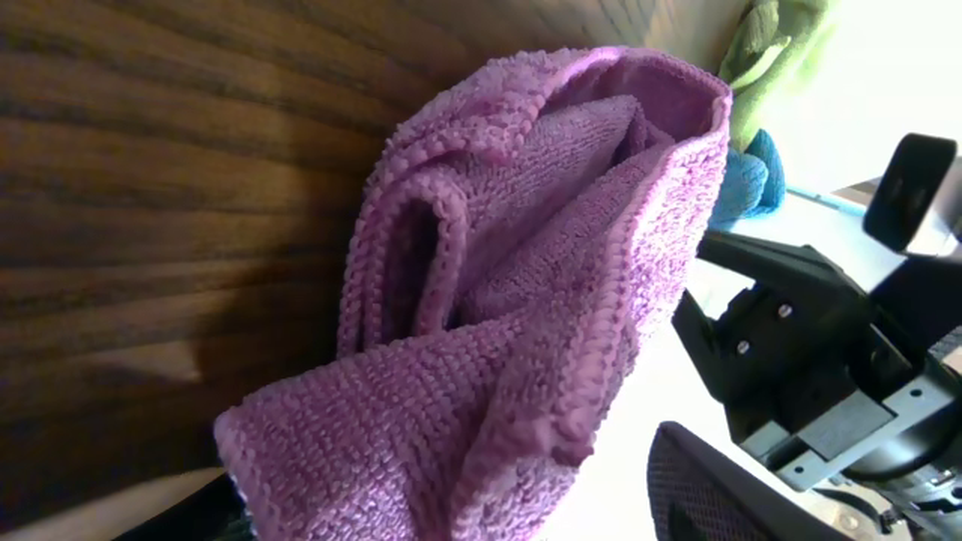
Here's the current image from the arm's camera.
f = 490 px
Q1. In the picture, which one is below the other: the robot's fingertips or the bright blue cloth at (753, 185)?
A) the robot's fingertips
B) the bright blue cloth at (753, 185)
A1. A

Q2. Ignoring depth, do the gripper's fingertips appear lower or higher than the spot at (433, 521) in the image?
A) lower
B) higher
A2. B

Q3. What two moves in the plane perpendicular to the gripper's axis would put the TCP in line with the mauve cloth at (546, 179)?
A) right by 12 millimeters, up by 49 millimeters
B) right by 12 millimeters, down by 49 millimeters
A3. A

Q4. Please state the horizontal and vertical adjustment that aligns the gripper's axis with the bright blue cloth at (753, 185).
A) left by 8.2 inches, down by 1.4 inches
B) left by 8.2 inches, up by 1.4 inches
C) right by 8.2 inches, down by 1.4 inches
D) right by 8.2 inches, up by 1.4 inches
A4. C

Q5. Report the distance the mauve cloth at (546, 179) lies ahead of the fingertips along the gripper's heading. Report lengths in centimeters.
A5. 1.3 centimeters

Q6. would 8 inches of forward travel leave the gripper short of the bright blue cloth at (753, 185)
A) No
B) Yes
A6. B

